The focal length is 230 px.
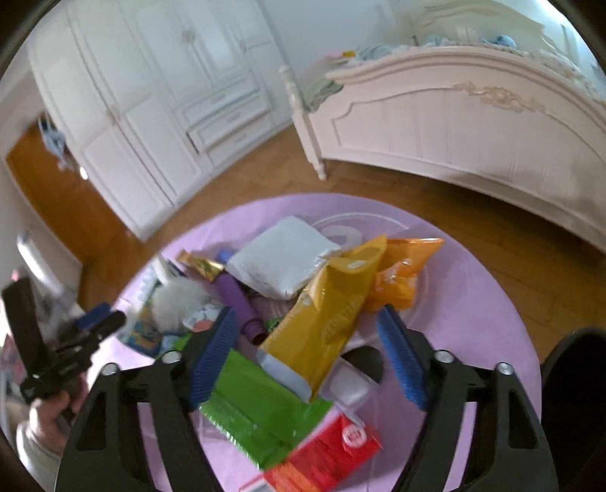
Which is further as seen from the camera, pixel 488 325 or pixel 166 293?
pixel 166 293

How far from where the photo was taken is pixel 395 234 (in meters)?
0.223

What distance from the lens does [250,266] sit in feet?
0.807

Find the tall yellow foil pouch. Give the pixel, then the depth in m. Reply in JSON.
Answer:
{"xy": [333, 303], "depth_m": 0.159}

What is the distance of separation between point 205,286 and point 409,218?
24.8 cm

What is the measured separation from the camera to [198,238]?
0.344 metres

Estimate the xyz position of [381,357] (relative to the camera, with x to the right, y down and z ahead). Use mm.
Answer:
(59, 80, 160)

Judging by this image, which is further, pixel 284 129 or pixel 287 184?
pixel 284 129

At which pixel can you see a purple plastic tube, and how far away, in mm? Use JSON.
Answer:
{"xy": [235, 299], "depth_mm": 219}

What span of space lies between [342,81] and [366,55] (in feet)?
0.638

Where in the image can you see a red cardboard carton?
[330,450]

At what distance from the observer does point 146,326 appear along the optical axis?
19.8 cm

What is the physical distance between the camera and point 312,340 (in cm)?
14.1

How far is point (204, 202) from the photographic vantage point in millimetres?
1767

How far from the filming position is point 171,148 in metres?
1.614

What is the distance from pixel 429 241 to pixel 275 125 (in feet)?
8.095

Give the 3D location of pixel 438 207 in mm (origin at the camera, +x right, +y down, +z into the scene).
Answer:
(613, -205, 938)

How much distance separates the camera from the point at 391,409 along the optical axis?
132mm

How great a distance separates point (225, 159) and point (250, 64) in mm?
1037

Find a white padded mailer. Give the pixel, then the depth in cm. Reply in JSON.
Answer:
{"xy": [280, 257], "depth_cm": 24.7}

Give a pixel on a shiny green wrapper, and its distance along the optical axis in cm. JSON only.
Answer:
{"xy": [258, 409], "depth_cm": 13.1}

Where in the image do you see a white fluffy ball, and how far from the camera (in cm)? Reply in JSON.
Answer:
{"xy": [174, 303], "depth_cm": 20.1}
